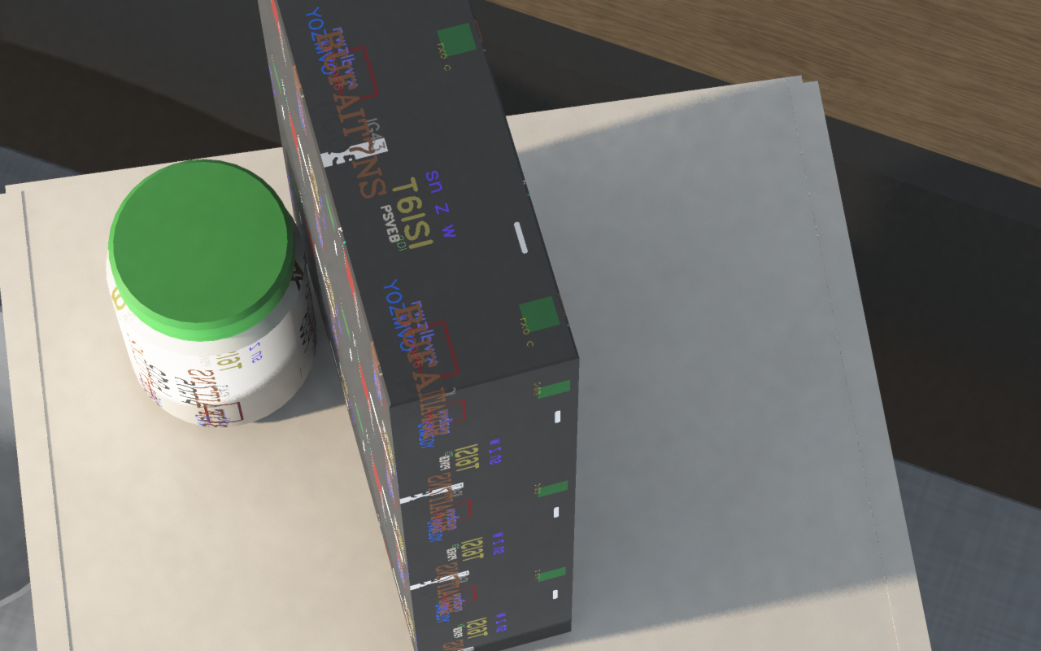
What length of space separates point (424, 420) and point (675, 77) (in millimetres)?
665

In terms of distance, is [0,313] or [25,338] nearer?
[25,338]

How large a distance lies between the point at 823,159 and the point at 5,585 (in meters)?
0.596

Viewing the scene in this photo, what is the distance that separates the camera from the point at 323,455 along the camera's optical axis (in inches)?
50.95

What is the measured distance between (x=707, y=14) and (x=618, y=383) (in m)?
1.590

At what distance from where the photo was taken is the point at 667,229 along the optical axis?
1326mm

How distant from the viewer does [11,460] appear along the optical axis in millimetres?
1796

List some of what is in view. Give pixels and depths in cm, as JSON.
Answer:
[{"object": "jar", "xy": [211, 293], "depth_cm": 121.0}]

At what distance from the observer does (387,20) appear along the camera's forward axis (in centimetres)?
104.5

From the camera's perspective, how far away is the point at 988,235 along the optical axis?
5.438ft

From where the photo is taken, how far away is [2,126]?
79.43 inches

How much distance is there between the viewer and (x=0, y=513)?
1.786m

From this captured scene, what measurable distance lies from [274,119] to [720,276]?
1.908ft

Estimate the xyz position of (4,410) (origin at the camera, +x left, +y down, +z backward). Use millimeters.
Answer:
(268, 44, -1805)

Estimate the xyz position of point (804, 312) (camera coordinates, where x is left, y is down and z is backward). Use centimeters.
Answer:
(-10.8, -0.5, -131.4)

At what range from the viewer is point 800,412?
129.9cm

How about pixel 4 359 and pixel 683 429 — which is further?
pixel 4 359

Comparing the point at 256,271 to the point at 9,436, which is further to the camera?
the point at 9,436
